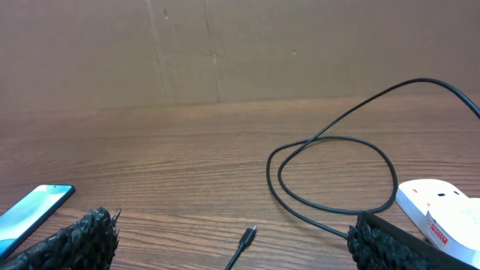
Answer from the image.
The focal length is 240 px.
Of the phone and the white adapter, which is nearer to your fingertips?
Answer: the white adapter
